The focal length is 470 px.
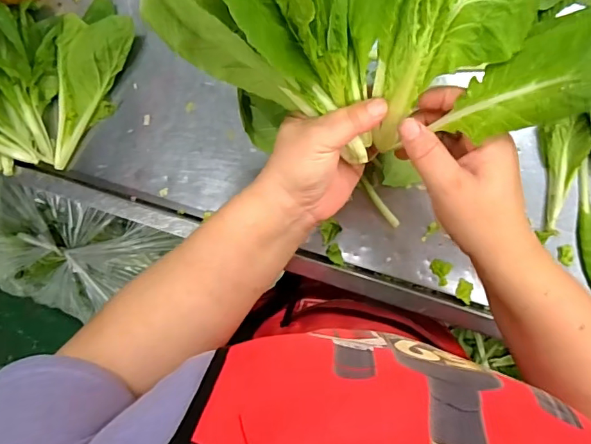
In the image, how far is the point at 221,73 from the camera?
13.56 inches

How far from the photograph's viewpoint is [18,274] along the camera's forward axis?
117.3cm

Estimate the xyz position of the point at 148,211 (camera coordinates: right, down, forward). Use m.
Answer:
(-0.166, -0.014, 0.531)

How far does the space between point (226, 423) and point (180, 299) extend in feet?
0.48

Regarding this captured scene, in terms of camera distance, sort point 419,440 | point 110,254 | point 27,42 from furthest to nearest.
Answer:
point 110,254 > point 27,42 > point 419,440

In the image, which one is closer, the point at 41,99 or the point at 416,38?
the point at 416,38

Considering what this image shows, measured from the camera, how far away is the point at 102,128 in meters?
0.53

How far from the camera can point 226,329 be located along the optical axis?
360 mm

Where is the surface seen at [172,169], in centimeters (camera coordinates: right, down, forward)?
(-14.0, -6.2, 53.2)

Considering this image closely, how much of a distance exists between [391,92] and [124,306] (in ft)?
0.80

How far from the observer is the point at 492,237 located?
1.015 ft

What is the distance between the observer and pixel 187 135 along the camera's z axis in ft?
1.72

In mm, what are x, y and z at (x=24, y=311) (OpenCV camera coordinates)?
(-856, 275, 1511)

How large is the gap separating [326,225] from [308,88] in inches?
7.72

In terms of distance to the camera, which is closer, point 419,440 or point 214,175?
point 419,440

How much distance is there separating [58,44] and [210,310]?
1.146 ft

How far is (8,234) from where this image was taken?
1.16 metres

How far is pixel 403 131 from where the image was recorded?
0.32 m

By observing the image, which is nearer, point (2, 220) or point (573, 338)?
point (573, 338)

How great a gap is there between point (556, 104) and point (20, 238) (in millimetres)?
1195

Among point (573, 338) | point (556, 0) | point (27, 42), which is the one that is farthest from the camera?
point (27, 42)

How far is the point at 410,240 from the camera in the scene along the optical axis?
0.50m

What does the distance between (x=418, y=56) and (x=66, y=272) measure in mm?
1109
